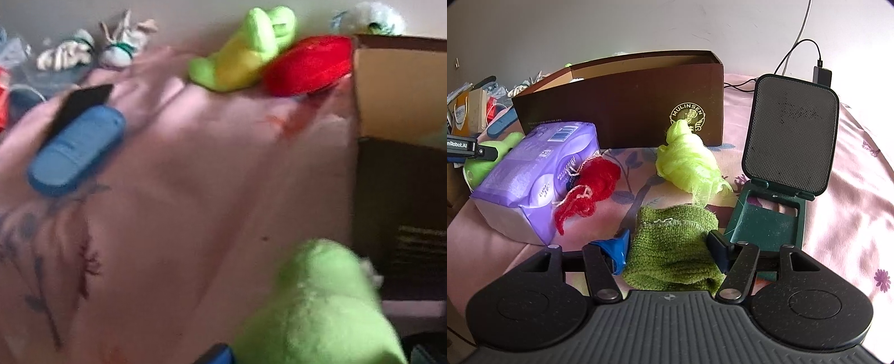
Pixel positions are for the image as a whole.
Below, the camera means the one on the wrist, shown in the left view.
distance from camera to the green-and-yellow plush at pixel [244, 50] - 0.56m
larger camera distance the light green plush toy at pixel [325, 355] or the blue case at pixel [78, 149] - the blue case
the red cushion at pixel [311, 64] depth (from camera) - 0.53m
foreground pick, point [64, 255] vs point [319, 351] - point [319, 351]
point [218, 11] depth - 0.72m
